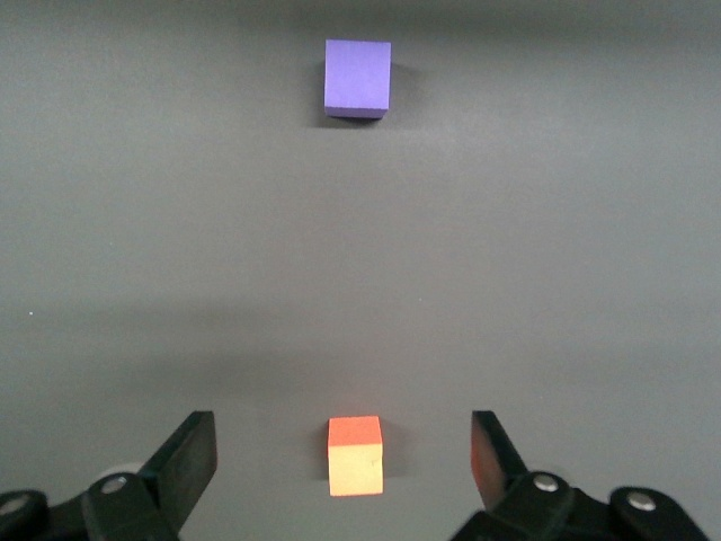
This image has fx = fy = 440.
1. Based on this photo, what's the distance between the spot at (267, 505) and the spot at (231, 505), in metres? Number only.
0.046
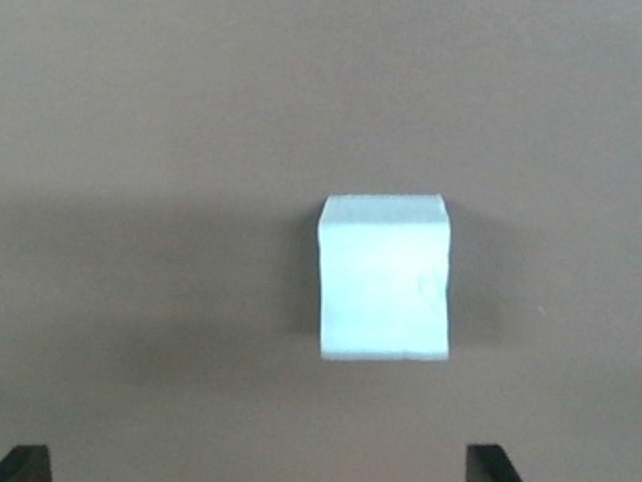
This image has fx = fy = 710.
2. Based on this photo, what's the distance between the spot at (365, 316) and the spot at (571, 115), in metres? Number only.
0.145
